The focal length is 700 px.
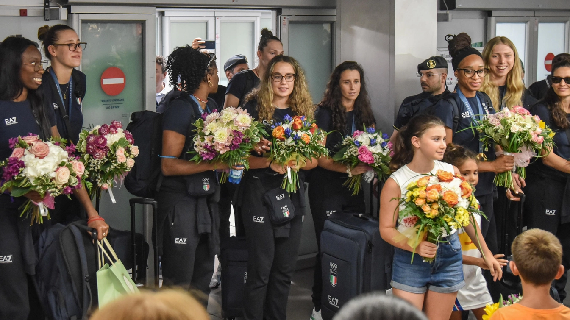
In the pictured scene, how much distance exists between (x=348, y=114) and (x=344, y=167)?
471 millimetres

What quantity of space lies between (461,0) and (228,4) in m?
2.92

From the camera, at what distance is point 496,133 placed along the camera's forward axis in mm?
4833

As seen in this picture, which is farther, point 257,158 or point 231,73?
point 231,73

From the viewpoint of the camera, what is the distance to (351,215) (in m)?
4.98

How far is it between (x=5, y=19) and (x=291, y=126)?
2.28 metres

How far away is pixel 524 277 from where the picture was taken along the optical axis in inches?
124

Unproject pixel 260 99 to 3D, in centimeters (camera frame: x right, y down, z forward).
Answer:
(-16, -41, 475)

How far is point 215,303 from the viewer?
5.78 meters

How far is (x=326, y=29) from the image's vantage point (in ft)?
22.4

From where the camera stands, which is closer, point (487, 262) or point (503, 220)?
point (487, 262)

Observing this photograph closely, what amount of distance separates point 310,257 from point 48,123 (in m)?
3.36

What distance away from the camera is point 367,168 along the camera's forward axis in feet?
16.3

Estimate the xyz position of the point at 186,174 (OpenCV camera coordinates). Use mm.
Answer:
(-623, 94, 4441)

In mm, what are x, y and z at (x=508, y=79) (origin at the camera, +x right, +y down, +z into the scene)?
(1778, -641, 5576)

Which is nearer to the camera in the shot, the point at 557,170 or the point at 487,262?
the point at 487,262

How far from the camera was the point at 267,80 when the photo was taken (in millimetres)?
4754

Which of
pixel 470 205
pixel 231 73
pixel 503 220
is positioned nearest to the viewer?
pixel 470 205

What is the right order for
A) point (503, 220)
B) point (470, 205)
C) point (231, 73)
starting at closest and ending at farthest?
point (470, 205) → point (503, 220) → point (231, 73)

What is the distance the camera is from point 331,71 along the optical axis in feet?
22.7

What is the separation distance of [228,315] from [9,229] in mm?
1829

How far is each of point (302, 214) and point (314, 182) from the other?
616 mm

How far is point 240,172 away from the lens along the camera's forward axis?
4380mm
